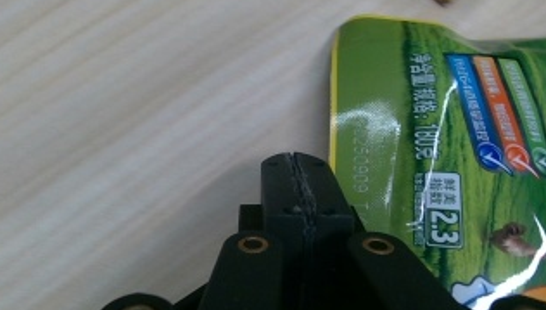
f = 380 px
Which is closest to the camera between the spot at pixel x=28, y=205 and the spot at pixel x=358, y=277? spot at pixel x=358, y=277
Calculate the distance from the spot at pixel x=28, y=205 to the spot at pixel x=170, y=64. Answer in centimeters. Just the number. 6.3
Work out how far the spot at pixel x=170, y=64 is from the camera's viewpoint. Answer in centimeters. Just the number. 12.7
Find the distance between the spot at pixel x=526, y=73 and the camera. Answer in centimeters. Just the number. 12.6
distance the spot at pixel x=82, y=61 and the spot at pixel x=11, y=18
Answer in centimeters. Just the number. 3.3
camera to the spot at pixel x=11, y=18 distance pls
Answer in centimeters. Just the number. 13.0
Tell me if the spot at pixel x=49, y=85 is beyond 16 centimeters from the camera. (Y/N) N
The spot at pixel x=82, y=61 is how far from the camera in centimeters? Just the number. 12.6
